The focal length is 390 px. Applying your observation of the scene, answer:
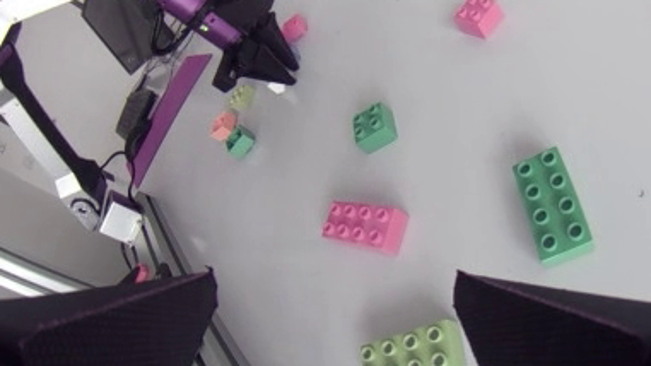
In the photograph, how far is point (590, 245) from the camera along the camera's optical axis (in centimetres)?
17.0

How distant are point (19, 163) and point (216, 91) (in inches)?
103.05

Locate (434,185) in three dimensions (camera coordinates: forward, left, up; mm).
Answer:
(274, -79, -2)

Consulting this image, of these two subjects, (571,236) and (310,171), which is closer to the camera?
(571,236)

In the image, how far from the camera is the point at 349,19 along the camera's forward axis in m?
0.464

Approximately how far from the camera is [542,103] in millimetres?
235

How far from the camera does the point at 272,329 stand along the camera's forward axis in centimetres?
32.7

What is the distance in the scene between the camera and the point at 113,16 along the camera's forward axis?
45.62 inches

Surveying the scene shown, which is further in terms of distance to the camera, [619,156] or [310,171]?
[310,171]

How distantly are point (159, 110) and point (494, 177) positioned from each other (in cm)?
92.1

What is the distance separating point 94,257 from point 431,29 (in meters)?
2.853

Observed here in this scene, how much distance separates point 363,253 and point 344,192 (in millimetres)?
64

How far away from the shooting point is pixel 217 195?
502 mm

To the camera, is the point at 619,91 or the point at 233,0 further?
the point at 233,0

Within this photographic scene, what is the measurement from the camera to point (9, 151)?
2189 mm

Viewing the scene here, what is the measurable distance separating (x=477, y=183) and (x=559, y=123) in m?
0.070

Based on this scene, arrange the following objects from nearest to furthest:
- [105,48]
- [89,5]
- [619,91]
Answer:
[619,91]
[89,5]
[105,48]

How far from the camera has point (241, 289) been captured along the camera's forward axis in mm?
381

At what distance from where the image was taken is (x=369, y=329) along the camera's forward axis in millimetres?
260

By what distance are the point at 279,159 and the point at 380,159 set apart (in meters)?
0.146

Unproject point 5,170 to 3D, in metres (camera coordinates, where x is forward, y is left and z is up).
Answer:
(2.199, 2.412, 0.094)

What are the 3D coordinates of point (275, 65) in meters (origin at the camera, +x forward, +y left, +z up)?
(0.432, 0.058, 0.134)

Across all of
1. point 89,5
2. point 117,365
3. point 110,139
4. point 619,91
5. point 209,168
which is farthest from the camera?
point 110,139
